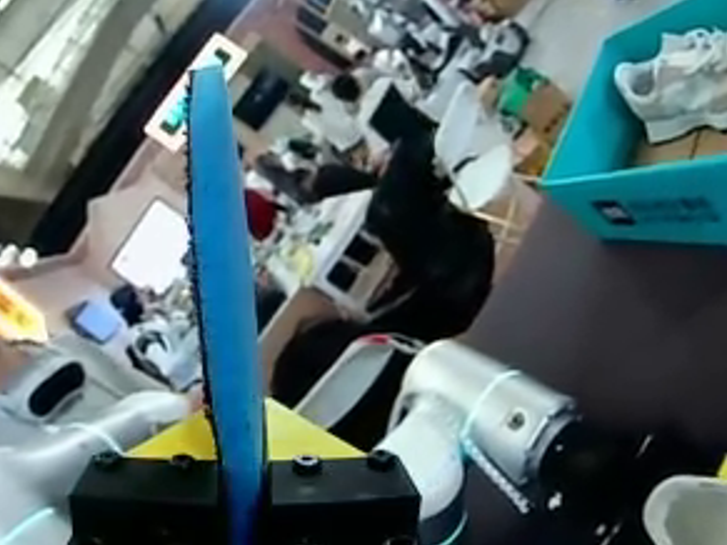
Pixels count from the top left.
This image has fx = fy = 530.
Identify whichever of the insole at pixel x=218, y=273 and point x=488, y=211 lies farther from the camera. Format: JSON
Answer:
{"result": "point x=488, y=211"}
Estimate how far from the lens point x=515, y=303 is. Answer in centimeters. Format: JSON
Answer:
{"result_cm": 88.3}
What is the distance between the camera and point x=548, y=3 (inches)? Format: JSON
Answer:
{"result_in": 159.2}
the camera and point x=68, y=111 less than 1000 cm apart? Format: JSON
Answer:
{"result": true}
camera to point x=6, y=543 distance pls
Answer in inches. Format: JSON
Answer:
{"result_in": 10.5}
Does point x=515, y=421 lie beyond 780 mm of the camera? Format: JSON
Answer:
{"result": false}
